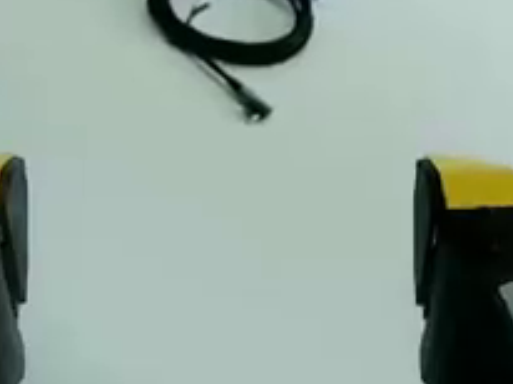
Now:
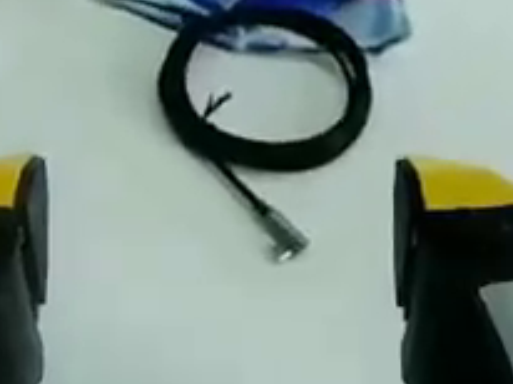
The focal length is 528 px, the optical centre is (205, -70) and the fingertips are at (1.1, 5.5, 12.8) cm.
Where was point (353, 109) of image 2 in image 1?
[299, 28]
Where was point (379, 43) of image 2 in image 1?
out of view
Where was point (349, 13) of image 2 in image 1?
out of view
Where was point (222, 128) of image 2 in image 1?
[201, 29]
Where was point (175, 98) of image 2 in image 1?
[161, 10]
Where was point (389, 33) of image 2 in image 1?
out of view
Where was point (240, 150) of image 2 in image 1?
[213, 48]
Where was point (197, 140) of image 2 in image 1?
[179, 40]
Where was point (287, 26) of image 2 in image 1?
out of view
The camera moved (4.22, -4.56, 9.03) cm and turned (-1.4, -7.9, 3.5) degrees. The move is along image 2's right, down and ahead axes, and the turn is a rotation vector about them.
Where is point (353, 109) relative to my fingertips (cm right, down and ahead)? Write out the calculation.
Same point in image 1: (299, 28)
Lens distortion: too large to triangulate
Depth: about 28.1 cm
Right of the camera: about 8.5 cm
Down from the camera: about 10.2 cm
From the fingertips = (right, down, depth) - fingertips = (8.5, 10.2, 28.1) - (1.1, 5.5, 12.8) = (7.4, 4.7, 15.3) cm
Between the fingers? no
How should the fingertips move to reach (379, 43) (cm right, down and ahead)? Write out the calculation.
Same point in image 1: out of view, so can't triangulate
Depth: about 32.8 cm
Right of the camera: about 11.5 cm
Down from the camera: about 7.5 cm
From the fingertips = (right, down, depth) - fingertips = (11.5, 7.5, 32.8) - (1.1, 5.5, 12.8) = (10.4, 2.0, 20.0) cm
Between the fingers? no
